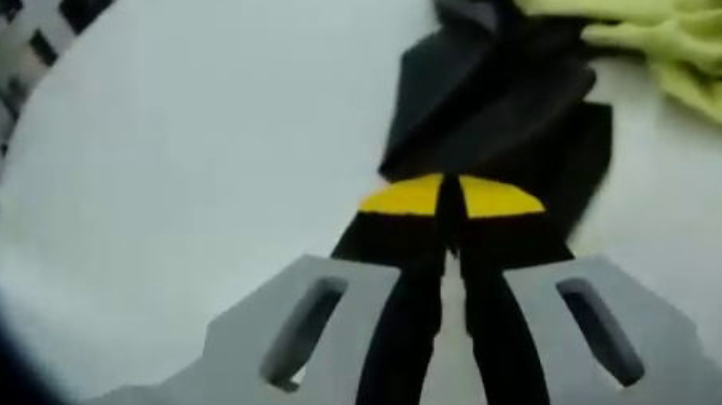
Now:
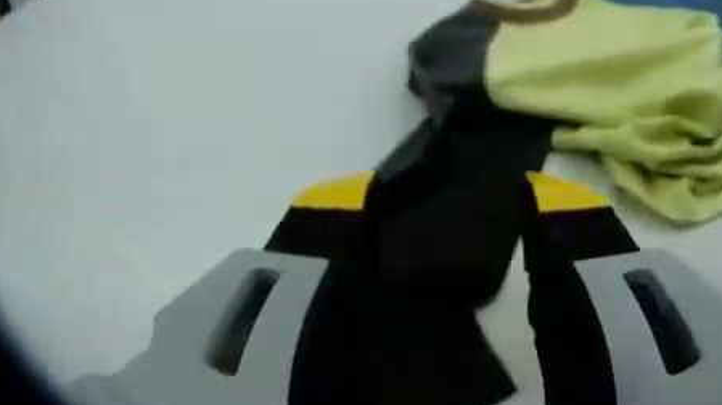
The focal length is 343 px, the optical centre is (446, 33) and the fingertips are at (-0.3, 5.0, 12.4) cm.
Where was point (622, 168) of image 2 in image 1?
[671, 72]
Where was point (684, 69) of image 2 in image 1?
out of view
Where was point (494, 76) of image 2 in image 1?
out of view
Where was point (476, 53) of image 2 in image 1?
out of view
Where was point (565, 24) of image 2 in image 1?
out of view
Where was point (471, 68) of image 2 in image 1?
out of view
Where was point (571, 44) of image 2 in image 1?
out of view
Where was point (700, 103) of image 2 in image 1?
out of view
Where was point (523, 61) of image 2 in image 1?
out of view
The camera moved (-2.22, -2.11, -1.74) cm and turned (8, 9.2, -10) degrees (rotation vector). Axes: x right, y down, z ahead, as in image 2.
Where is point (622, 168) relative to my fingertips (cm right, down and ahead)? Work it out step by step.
Match in image 1: (671, 72)
Lens distortion: large, but it mostly cancels out here
With the camera's turn undone = (671, 72) rotated by (-8, -9.2, 10) degrees = (592, 148)
Parallax in x = 592 − 622 = -30 px
Pixels from centre = 592 − 446 = 146 px
Depth = (focal length × move right − pixels from centre × move ahead) ÷ parallax = (343 × (-2.22) − 146 × (-1.74)) ÷ (-30) = (-761.46 − (-254.04)) ÷ (-30) = -507.42 ÷ (-30) = 16.9 cm
Right of the camera ≈ 10.2 cm
Down from the camera ≈ 7.8 cm
Offset = (right, down, depth) − fingertips = (10.2, 7.8, 16.9) − (-0.3, 5.0, 12.4) = (10.5, 2.8, 4.5) cm
Between the fingers? no
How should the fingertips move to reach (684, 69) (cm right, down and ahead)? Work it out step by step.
Match in image 1: out of view, so can't triangulate
Depth ≈ 19.7 cm
Right of the camera ≈ 16.7 cm
Down from the camera ≈ 2.5 cm
Offset = (right, down, depth) − fingertips = (16.7, 2.5, 19.7) − (-0.3, 5.0, 12.4) = (17.0, -2.5, 7.3) cm
Between the fingers? no
